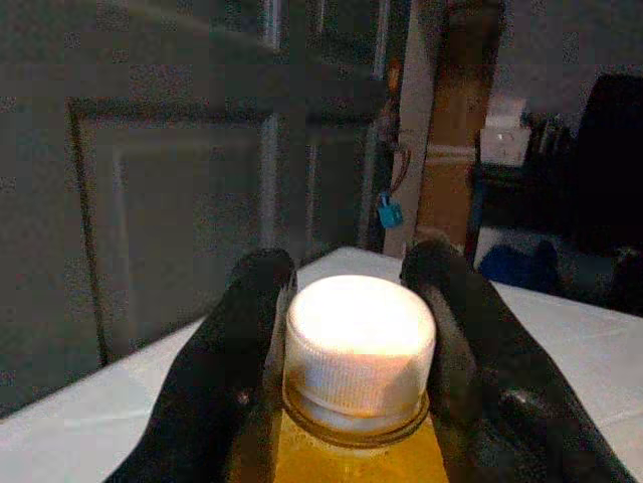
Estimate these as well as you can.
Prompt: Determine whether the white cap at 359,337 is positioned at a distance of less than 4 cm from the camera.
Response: nope

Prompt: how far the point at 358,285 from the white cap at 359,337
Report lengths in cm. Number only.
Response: 1.6

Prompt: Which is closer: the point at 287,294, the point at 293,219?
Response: point at 287,294

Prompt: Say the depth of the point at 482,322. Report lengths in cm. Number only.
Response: 6.5

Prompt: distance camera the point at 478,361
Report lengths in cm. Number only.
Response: 6.0

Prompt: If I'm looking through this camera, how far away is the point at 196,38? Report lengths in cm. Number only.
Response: 40.0

